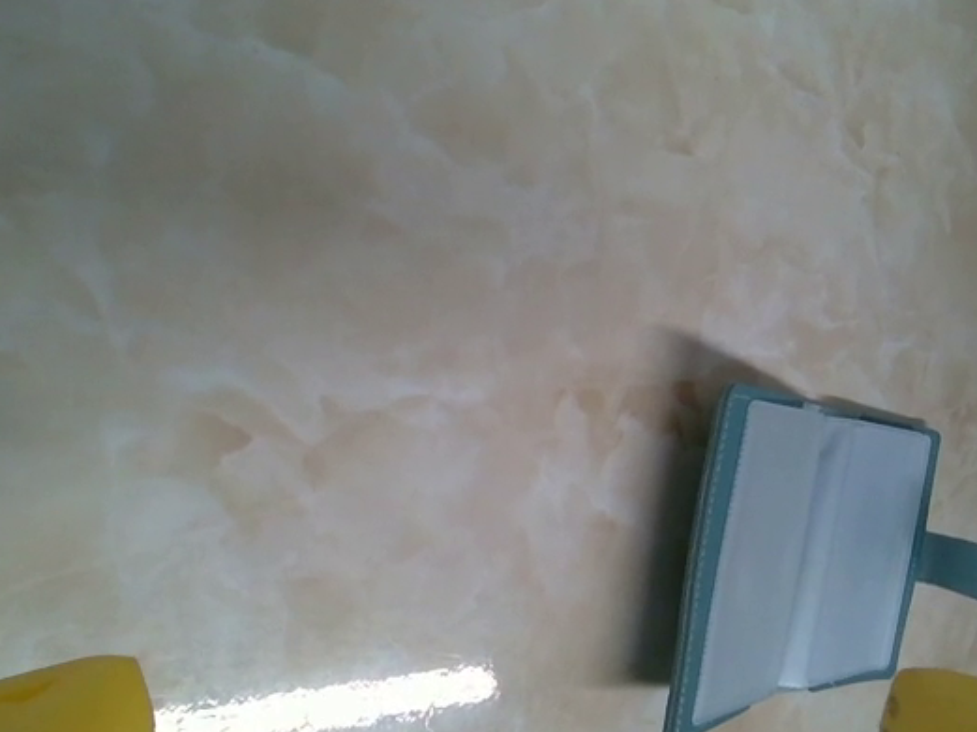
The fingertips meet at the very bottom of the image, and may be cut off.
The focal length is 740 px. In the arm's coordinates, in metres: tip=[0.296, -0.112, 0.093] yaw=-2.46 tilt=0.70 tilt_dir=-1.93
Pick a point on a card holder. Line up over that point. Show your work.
Card holder: at (805, 565)
Going straight down, the gripper lands at: (295, 550)
Offset right in the image ≈ 0.171 m
Offset up in the image ≈ -0.031 m
Image right, in the arm's axes = (cos(yaw), sin(yaw)) = (cos(-2.46), sin(-2.46)) = (-0.777, -0.630)
Image up, in the arm's axes = (-sin(yaw), cos(yaw)) = (0.630, -0.777)
Move = offset right × image right + offset up × image up = 0.171 × (-0.777, -0.630) + (-0.031) × (0.630, -0.777) = (-0.152, -0.084) m
New position = tip + move = (0.296, -0.112) + (-0.152, -0.084) = (0.144, -0.196) m
Distance to move = √((-0.152)² + (-0.084)²) = 0.174 m
Lined up to begin with (within 0.02 m)? 0.174 ≥ 0.02, so no
